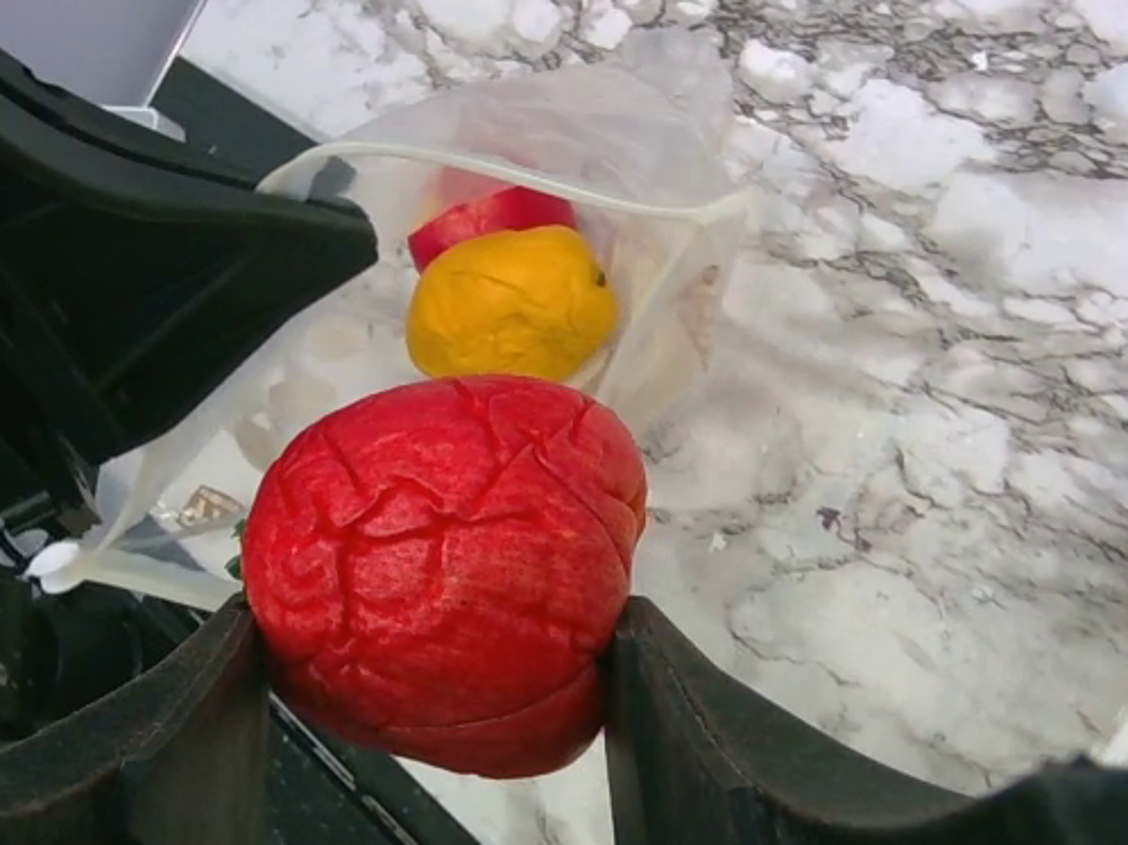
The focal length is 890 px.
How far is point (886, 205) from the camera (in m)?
0.37
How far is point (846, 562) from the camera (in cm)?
35.4
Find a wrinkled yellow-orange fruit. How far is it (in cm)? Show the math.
Position in the image: (519, 302)
Edge pixels: (413, 304), (614, 304)
Apparent size = 614 − 413 = 201 px
True size ≈ 7.8 cm
Depth = focal length × true size ÷ apparent size = 890 × 7.8 ÷ 201 = 34.5 cm
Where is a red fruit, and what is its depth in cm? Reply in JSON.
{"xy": [445, 533], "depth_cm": 11.9}
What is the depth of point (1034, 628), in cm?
32.1
